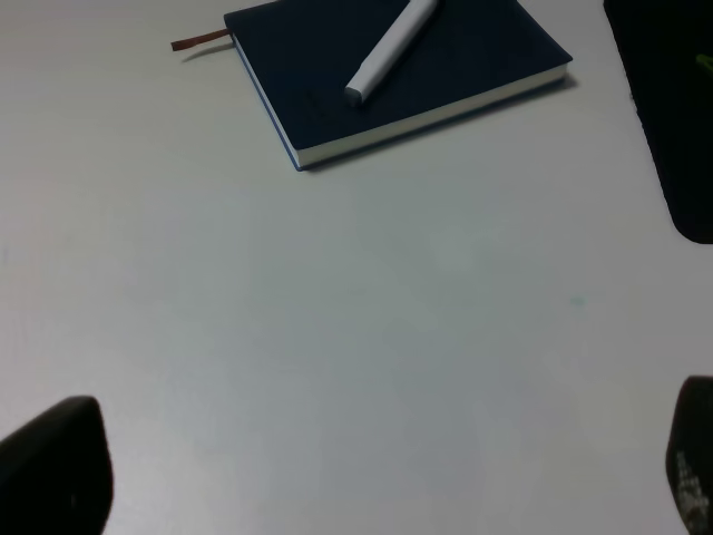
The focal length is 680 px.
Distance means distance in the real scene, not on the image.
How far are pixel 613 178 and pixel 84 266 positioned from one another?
13.60 inches

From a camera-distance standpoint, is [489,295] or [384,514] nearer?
[384,514]

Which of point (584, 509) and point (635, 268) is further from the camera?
point (635, 268)

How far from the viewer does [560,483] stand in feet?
1.144

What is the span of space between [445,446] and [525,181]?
19.1cm

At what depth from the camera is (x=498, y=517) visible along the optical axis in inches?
13.37

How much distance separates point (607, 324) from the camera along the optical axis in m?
0.396

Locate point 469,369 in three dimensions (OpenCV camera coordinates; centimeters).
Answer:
(6.4, 5.9, 38.2)

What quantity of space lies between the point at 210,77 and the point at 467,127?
19.5 centimetres

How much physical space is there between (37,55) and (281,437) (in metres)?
0.362

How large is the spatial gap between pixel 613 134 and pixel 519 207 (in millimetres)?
96

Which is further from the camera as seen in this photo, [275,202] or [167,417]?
[275,202]

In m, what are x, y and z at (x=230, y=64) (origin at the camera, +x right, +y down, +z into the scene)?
(-0.095, -0.151, 0.517)

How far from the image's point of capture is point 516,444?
36.0 centimetres

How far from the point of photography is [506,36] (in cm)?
50.8

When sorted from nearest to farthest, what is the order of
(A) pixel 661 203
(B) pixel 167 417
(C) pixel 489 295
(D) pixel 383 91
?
(B) pixel 167 417
(C) pixel 489 295
(A) pixel 661 203
(D) pixel 383 91

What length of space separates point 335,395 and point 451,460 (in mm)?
71

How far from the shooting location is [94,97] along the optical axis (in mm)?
499

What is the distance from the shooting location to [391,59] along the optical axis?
1.579 feet

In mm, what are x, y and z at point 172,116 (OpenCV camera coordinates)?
(-131, -106, 488)

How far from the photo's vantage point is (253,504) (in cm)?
34.4

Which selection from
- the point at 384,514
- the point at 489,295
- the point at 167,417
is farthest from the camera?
the point at 489,295

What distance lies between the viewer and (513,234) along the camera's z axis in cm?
43.1
